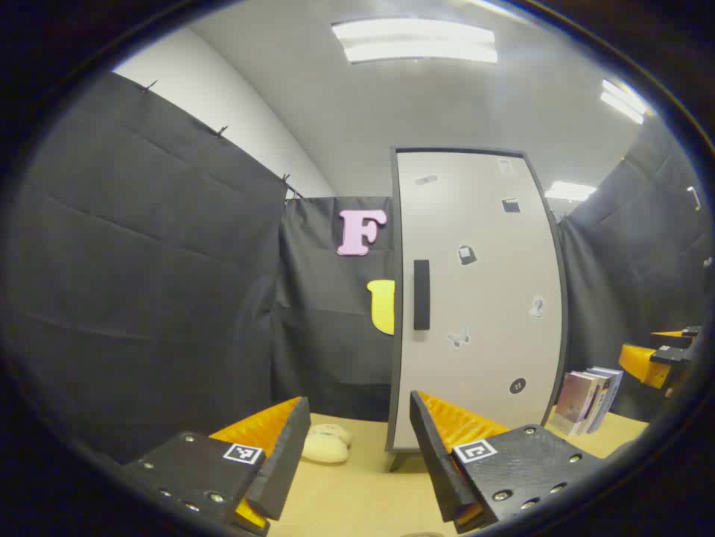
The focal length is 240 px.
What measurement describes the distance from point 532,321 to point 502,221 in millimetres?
263

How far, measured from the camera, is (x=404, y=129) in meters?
2.272

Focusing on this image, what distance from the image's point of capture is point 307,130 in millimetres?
2424

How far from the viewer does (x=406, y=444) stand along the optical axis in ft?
1.294

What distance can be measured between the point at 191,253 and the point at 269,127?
6.443ft

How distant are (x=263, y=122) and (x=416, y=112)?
1.595 meters

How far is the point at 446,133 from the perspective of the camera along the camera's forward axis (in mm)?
2185

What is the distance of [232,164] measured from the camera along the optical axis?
1.073 m

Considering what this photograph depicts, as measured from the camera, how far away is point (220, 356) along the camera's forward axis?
88.8cm

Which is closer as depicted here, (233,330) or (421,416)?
(421,416)

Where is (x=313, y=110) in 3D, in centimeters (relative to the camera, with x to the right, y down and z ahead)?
(-47.6, -199.0, 205.7)

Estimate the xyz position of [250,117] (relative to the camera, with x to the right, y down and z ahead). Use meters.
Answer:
(-0.997, -1.629, 1.659)

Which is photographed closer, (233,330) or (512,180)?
(512,180)

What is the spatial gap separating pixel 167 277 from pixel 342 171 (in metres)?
3.163

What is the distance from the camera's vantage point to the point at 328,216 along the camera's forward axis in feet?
5.216

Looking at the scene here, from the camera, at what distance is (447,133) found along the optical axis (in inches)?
85.98
